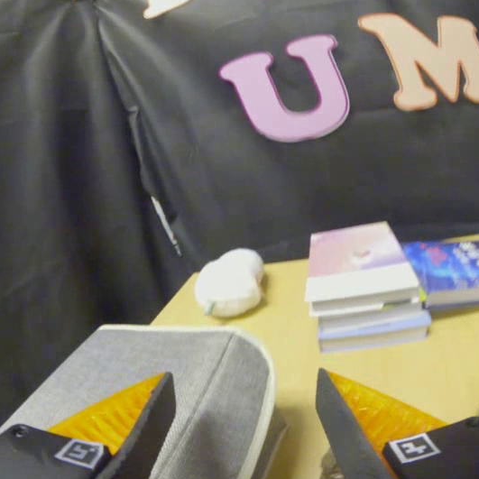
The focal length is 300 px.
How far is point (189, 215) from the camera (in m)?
0.898
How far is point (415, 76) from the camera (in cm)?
49.7
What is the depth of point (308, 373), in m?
0.386
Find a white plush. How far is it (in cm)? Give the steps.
Pixel: (229, 280)
Opposite edges: (196, 283), (261, 283)
Span in pixels = 261 - 196 = 65 px
True span ≈ 12.4 cm
Depth = focal length × true span / span in pixels = 300 × 12.4 / 65 = 57.2 cm
